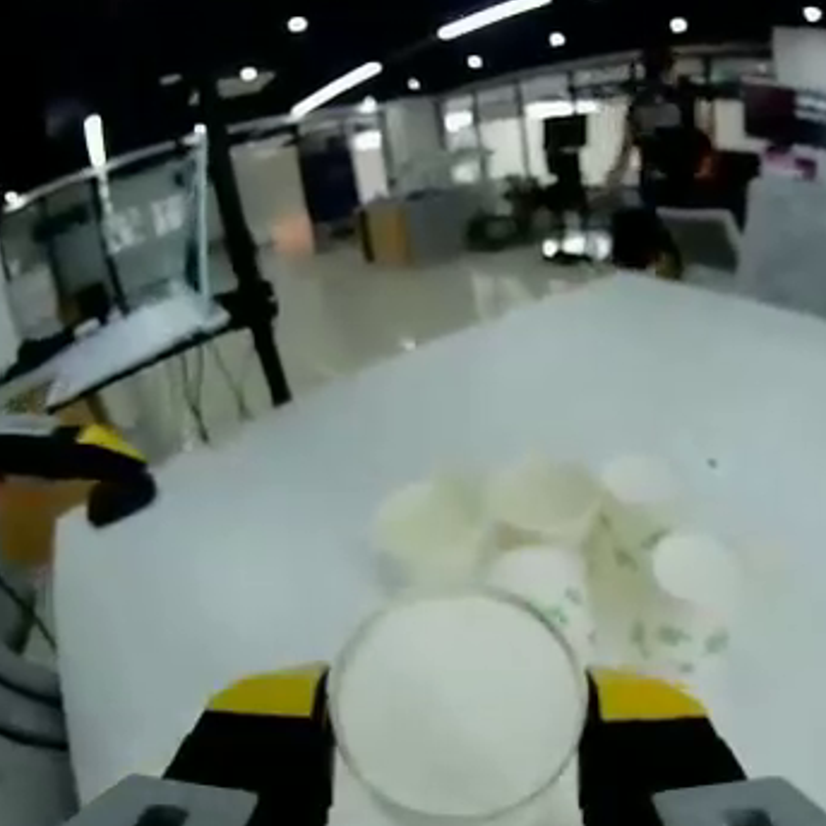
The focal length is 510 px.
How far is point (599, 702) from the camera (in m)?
0.092
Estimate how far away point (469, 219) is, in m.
4.889
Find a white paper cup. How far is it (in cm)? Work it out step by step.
Position in the image: (433, 534)
Edge pixels: (373, 538), (490, 527)
Size in the image = sqrt((490 - 373)^2 + (538 - 527)^2) = 118 px
Physical size: about 7.2 cm
Depth = focal length * physical size / size in the image = 510 * 7.2 / 118 = 31.1 cm
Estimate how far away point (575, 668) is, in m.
0.096
